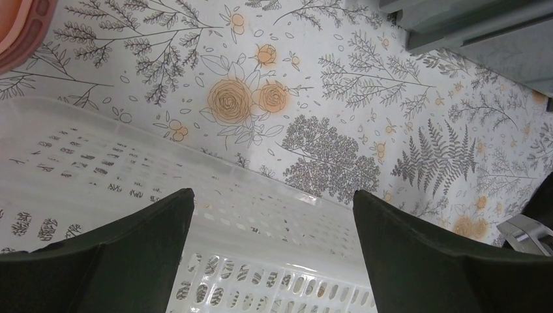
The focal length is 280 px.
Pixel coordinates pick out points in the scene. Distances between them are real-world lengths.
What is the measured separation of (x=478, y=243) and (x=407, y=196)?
0.923 feet

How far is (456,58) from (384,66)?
4.88 inches

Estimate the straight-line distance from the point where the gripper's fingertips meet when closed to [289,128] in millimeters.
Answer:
133

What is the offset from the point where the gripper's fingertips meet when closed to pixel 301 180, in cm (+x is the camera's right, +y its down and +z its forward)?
(2.6, 0.2, 13.2)

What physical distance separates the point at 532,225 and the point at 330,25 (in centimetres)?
24.9

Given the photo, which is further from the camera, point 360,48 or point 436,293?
point 360,48

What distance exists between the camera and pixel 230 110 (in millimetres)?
248

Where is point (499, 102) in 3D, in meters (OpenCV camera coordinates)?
(0.322, -0.084, 0.402)

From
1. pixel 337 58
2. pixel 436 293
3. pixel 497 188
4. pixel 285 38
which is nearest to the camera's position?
pixel 436 293

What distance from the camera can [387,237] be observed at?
10.7 cm

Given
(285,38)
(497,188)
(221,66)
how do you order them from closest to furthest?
(221,66), (285,38), (497,188)

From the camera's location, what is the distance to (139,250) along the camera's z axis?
3.58 inches

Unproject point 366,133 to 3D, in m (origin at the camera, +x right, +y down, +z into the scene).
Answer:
(0.098, -0.029, 0.309)

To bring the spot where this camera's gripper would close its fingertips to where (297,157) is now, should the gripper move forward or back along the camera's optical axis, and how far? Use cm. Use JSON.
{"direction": "forward", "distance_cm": 12.8}

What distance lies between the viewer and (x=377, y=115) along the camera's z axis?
31.4cm

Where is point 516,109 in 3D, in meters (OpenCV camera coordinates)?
(0.360, -0.076, 0.419)

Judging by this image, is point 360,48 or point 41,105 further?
point 360,48

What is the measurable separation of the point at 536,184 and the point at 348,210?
38.0 centimetres

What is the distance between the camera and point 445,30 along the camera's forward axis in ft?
0.90

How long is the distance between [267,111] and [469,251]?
0.692ft

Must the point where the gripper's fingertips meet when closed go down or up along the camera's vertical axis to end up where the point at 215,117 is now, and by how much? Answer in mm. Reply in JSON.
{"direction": "up", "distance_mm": 56}

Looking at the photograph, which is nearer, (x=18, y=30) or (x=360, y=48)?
(x=18, y=30)

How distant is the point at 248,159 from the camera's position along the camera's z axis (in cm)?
25.8

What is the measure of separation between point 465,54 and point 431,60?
0.136 ft

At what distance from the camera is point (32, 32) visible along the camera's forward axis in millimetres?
184

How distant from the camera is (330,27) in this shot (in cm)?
28.1

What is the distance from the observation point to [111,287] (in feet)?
0.25
